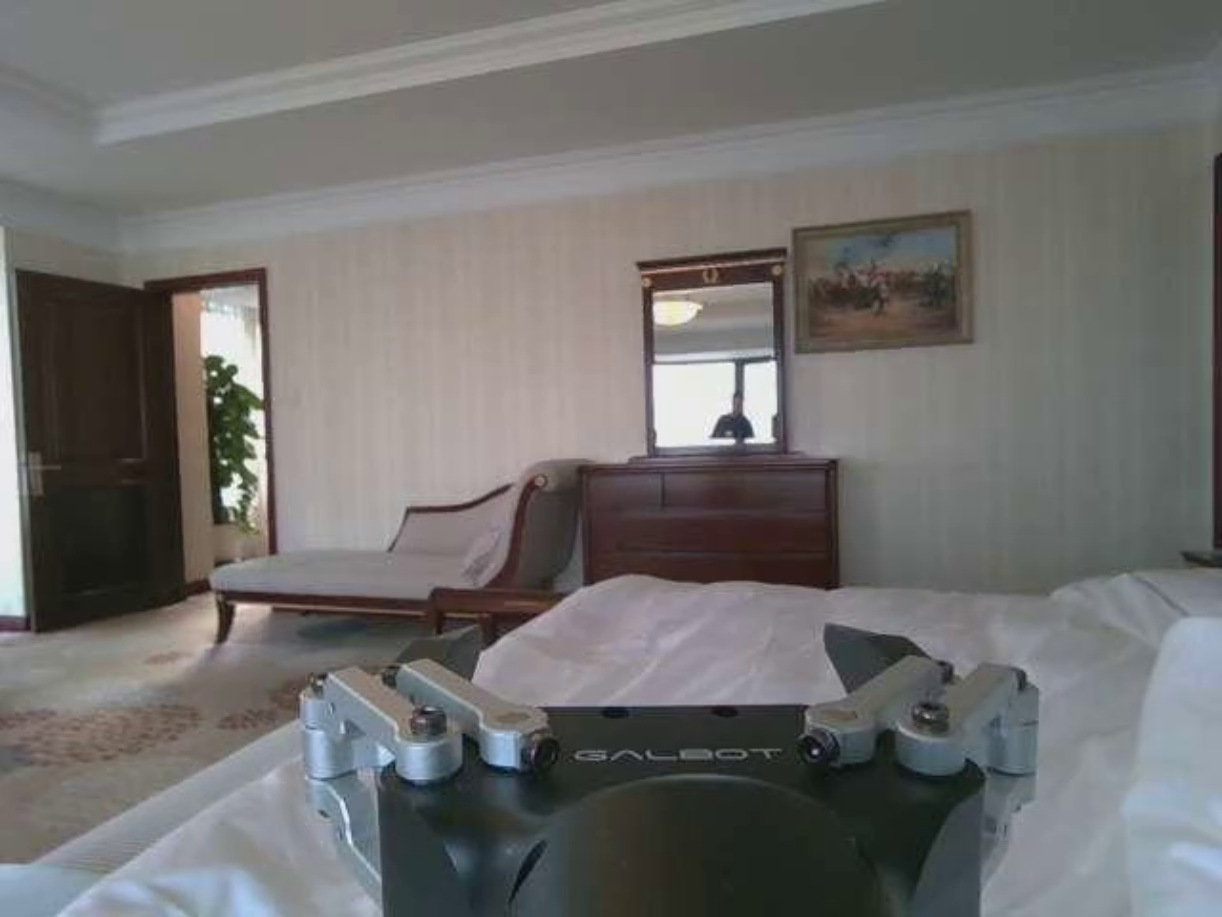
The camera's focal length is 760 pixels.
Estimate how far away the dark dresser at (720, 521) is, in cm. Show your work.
True size ≈ 111.7 cm
Edge pixels: (583, 521), (835, 521)
Apparent size = 835 − 583 = 252 px
Depth = focal length × true size / apparent size = 760 × 111.7 / 252 = 336.9 cm
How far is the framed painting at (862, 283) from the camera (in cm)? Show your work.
True size ≈ 77.6 cm
Edge pixels: (796, 287), (970, 277)
Apparent size = √((970 − 796)² + (287 − 277)²) = 174 px
Depth = focal length × true size / apparent size = 760 × 77.6 / 174 = 338.9 cm
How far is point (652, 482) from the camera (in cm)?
339.4
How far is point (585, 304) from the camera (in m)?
3.927
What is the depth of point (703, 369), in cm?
374.5
